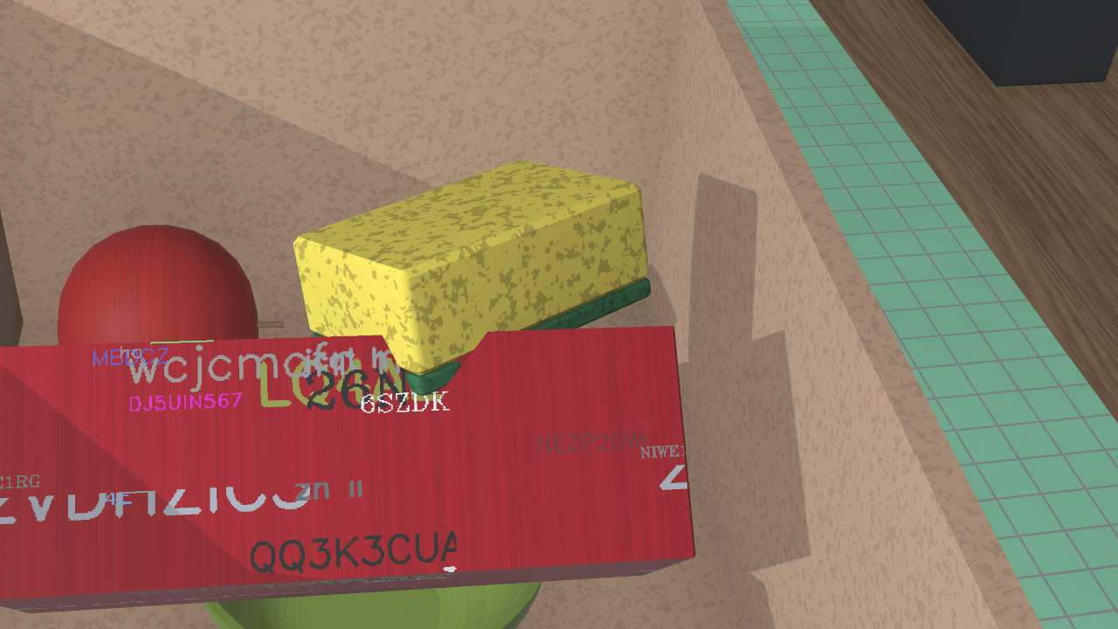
Tell me if the box seen at column 335, row 467 is farther away than the spot at pixel column 756, row 47. (yes/no)
no
If you measured straight from the sponge seen at column 477, row 264 to the spot at pixel column 756, row 47 with a ruler, what would you get, in cm?
Somewhere around 51.6cm.
Distance of the sponge seen at column 477, row 264 from the lens, in cm?
That's 41.7cm.
Which is nearest the camera out of the spot at pixel column 1038, row 162 and the spot at pixel column 213, row 556?
Should be the spot at pixel column 213, row 556.
Which is the far one, the spot at pixel column 572, row 407 or the spot at pixel column 1098, row 239?
The spot at pixel column 1098, row 239, by depth.
For this image, determine the depth of the spot at pixel column 710, row 447. [cm]
I'd estimate 56.4cm.
In this picture, how far from the camera is the spot at pixel column 707, row 562, in cm?
I'd say 55.5cm.
